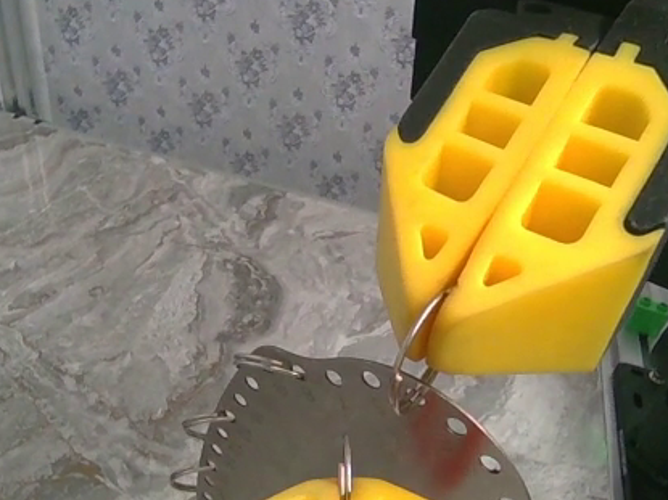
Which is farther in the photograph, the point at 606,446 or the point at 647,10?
the point at 606,446

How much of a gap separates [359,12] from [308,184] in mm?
218

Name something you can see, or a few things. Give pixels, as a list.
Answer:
- keyring (346, 484)

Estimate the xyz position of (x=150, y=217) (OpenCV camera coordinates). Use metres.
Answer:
(-0.185, -0.032, 0.639)

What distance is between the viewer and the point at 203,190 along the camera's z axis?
0.691 m

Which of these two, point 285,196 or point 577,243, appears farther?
point 285,196

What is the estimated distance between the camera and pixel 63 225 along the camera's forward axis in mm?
609

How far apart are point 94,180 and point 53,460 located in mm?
352

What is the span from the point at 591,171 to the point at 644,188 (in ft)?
0.036

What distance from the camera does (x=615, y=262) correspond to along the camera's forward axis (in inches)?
3.89

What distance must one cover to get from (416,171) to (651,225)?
3.9cm

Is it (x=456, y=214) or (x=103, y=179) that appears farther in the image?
(x=103, y=179)

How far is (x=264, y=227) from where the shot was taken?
65.3cm

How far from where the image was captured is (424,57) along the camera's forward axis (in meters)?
0.165

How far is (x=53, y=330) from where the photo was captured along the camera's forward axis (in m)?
0.498

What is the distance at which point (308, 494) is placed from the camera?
3.24 inches

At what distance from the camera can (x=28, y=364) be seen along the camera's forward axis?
46.7cm

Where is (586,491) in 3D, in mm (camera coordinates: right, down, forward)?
(182, 174, 445)
